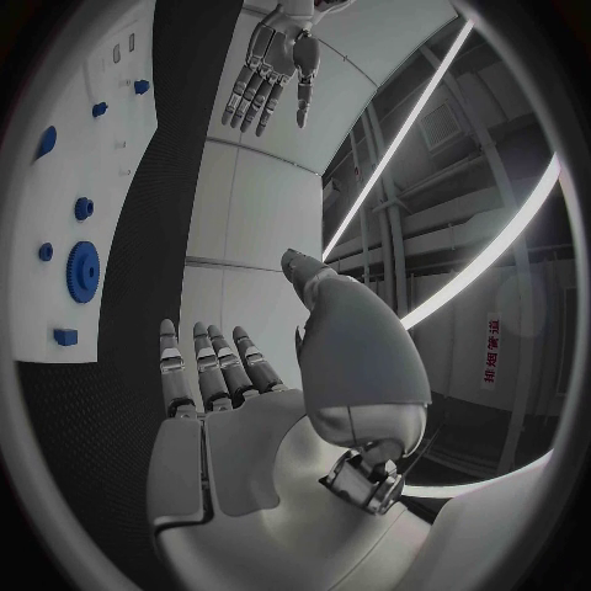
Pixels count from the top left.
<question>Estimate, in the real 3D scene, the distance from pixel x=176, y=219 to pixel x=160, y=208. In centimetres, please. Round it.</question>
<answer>about 16 cm</answer>
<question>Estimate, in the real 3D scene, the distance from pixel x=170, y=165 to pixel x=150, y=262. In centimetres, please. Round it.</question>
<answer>about 23 cm</answer>
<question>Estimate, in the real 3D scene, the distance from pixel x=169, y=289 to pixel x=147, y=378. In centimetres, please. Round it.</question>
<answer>about 27 cm</answer>
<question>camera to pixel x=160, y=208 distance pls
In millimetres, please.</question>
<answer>about 345 mm</answer>
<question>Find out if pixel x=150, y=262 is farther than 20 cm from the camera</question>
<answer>yes</answer>
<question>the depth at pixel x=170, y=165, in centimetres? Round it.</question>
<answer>about 34 cm</answer>
